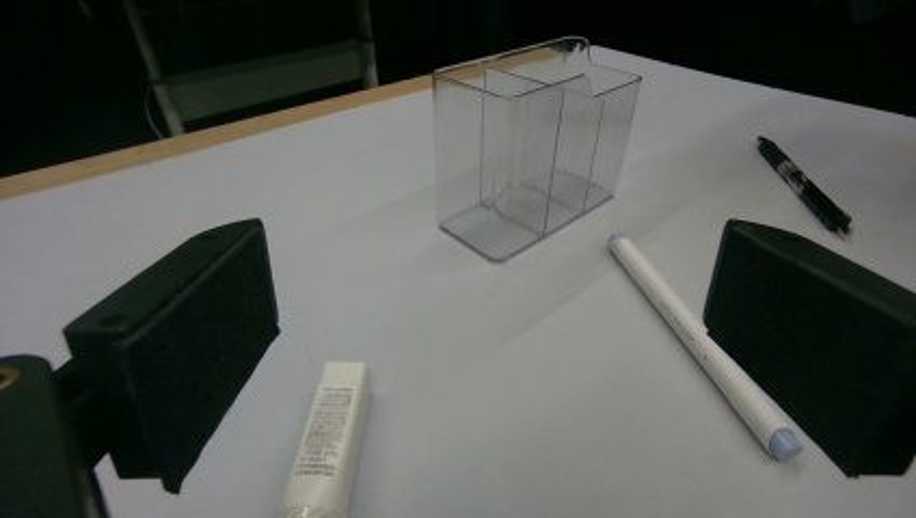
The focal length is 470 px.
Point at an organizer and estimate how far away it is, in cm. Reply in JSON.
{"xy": [534, 147], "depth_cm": 25.3}
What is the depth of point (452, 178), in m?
0.283
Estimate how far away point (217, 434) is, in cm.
19.6
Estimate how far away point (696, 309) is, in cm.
25.4
